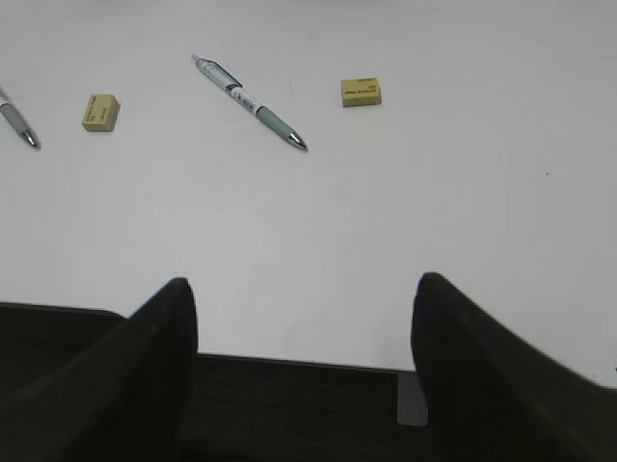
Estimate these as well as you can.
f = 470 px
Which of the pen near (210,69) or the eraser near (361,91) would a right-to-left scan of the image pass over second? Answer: the pen
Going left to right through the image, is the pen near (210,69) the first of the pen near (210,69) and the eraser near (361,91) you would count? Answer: yes
